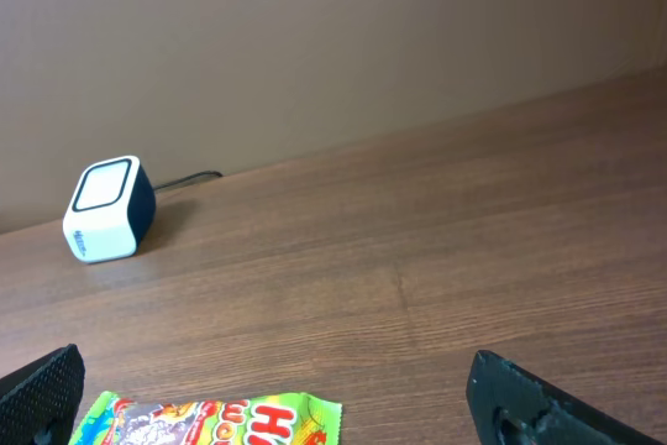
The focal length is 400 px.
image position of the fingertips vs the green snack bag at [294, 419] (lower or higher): higher
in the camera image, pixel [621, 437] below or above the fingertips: below
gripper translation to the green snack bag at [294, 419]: 0.011 meters to the right, 0.134 meters down, 0.094 meters forward
